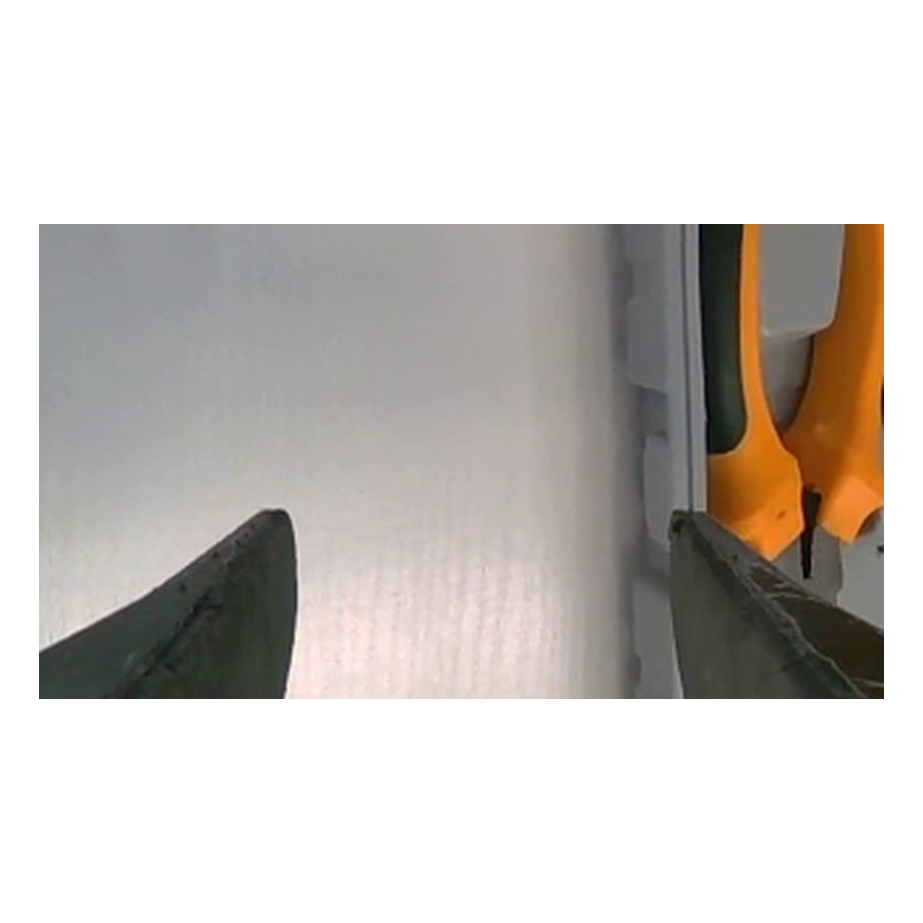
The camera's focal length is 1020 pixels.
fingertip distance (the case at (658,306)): 8.0 centimetres
